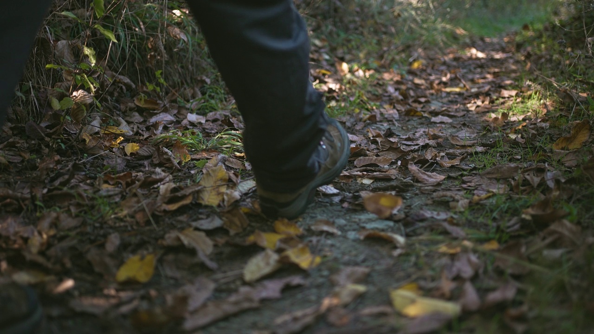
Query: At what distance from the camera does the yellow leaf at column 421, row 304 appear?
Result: Approx. 0.96 m
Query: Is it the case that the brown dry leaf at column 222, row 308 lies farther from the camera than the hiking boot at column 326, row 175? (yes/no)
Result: No
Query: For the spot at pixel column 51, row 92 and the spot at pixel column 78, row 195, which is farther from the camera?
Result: The spot at pixel column 51, row 92
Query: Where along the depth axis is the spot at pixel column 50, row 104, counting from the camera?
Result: Approx. 1.72 m
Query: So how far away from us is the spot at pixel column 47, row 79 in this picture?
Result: Approx. 1.77 m
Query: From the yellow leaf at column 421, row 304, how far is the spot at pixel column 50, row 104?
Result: Approx. 1.23 m
